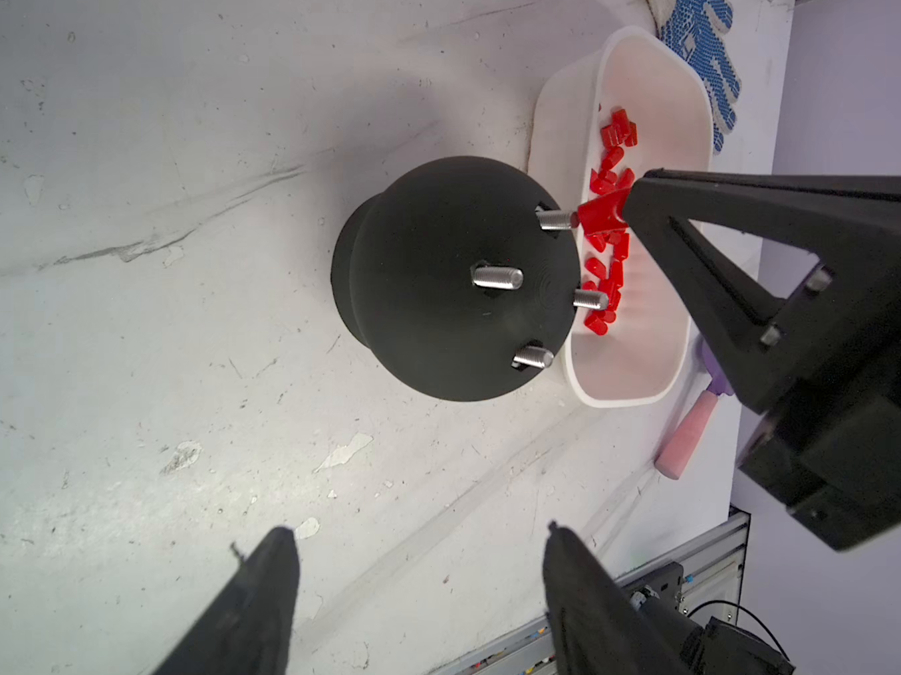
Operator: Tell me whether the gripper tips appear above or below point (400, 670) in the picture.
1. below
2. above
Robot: 2. above
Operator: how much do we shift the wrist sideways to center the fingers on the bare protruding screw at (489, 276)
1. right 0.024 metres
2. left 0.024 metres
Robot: 1. right 0.024 metres
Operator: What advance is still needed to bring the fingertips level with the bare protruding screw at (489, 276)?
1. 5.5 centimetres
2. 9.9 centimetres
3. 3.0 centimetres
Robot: 2. 9.9 centimetres
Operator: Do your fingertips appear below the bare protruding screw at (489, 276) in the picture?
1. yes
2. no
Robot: 1. yes
